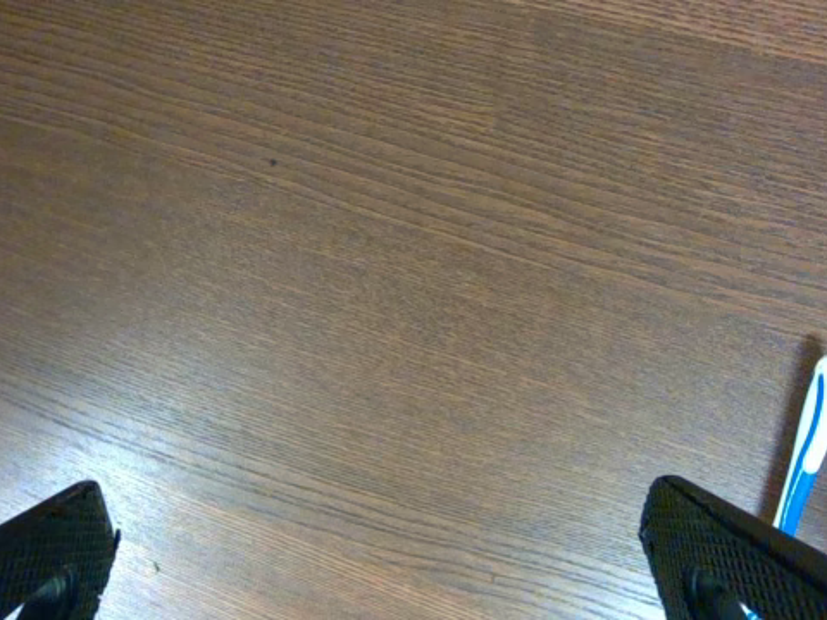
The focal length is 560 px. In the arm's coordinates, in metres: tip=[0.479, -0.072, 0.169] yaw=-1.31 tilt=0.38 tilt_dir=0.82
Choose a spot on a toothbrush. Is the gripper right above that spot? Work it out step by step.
Toothbrush: at (824, 393)
Going straight down, the gripper lands at: (458, 334)
Error right in the image: about 0.153 m
Error up in the image: about -0.017 m
Image right, in the arm's axes = (cos(yaw), sin(yaw)) = (cos(-1.31), sin(-1.31)) = (0.258, -0.966)
Image up, in the arm's axes = (-sin(yaw), cos(yaw)) = (0.966, 0.258)
Move = error right * image right + error up * image up = 0.153 * (0.258, -0.966) + (-0.017) * (0.966, 0.258) = (0.023, -0.152) m
Goal = tip + move = (0.479, -0.072) + (0.023, -0.152) = (0.502, -0.224) m
Distance to move = sqrt(0.023^2 + (-0.152)^2) = 0.154 m
Lined up (within 0.02 m)? 0.154 >= 0.02, so no
